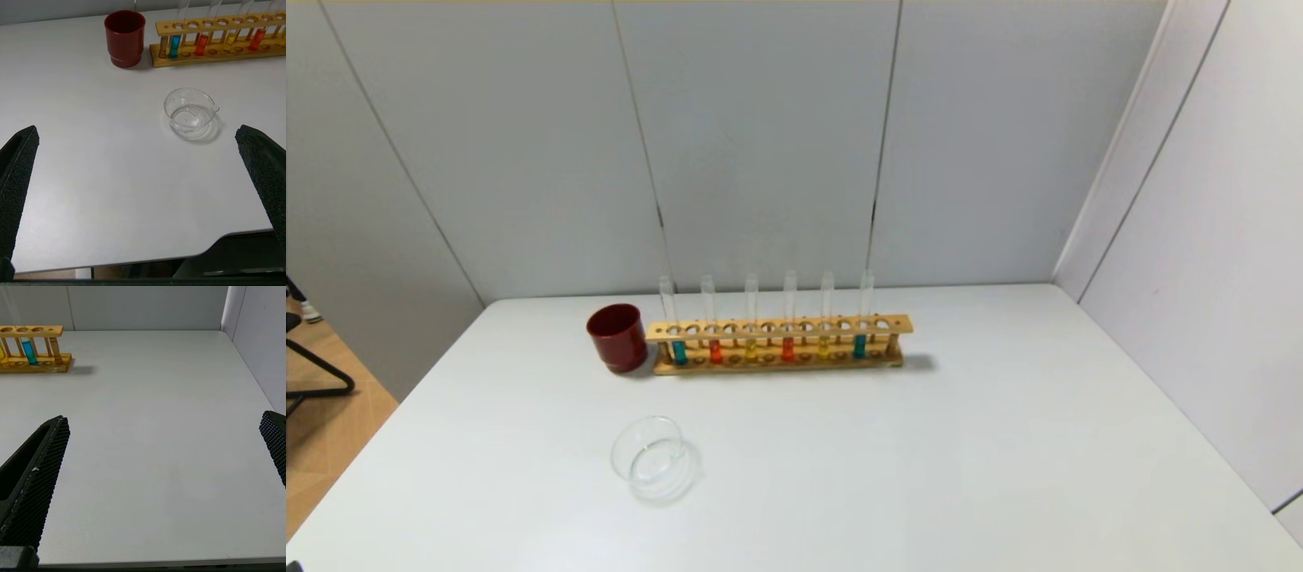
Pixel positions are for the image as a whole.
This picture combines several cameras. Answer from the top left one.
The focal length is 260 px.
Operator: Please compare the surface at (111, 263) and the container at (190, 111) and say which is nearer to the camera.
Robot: The surface at (111, 263)
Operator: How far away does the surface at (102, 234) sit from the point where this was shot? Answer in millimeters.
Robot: 368 mm
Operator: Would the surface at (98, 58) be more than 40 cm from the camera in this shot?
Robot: Yes
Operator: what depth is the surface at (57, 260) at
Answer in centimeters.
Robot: 34.8 cm
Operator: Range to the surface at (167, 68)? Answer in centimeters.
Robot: 55.2 cm
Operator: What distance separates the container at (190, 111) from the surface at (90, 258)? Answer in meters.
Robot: 0.304 m
